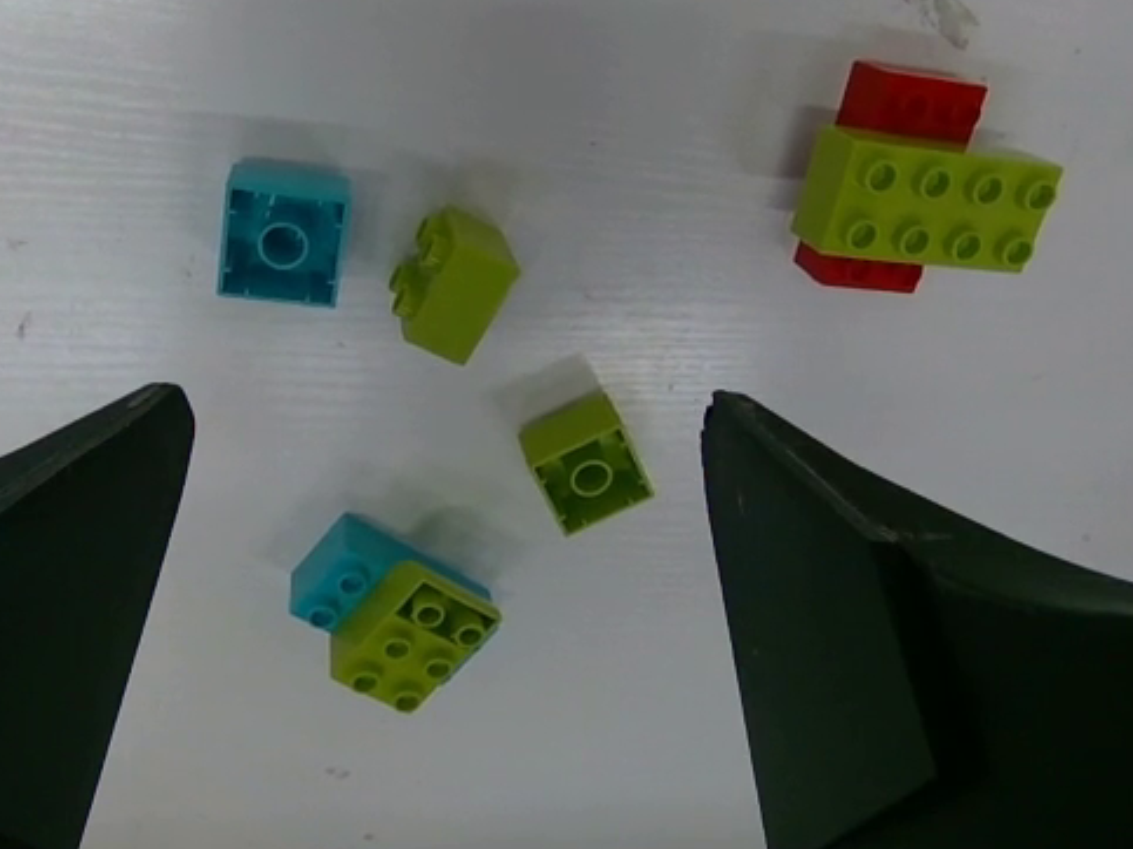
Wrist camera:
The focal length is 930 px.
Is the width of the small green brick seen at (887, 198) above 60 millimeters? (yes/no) No
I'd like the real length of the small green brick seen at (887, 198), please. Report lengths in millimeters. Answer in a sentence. Measured end to end, the small green brick seen at (887, 198) is approximately 66 millimeters.
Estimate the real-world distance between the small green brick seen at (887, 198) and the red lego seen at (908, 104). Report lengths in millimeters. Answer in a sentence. The estimated distance from the red lego seen at (908, 104) to the small green brick seen at (887, 198) is 30 millimeters.
